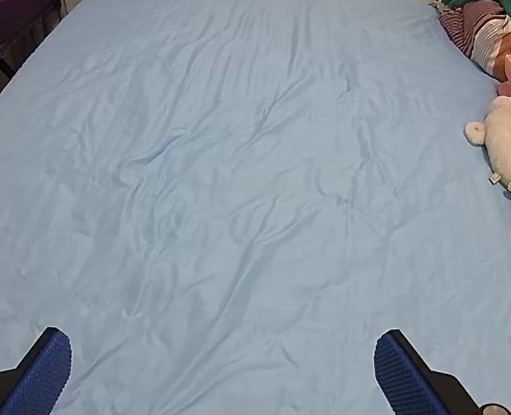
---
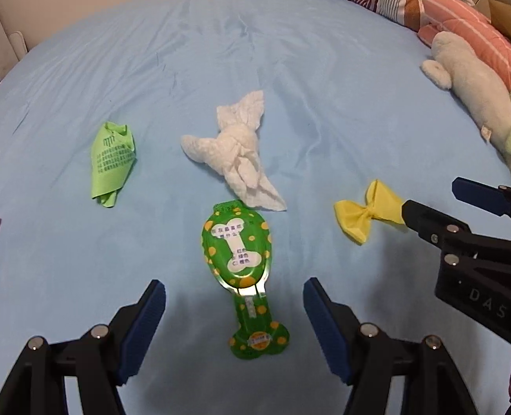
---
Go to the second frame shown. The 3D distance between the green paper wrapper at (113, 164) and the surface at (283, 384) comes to 20.3 cm.
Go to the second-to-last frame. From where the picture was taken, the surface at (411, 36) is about 117.0 cm away.
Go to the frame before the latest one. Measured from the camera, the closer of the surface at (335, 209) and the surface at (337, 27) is the surface at (335, 209).
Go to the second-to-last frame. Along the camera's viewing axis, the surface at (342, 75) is 97.4 cm out.
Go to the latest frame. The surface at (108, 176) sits 16.5 cm from the camera.
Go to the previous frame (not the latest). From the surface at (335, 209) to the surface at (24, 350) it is 60.6 cm.
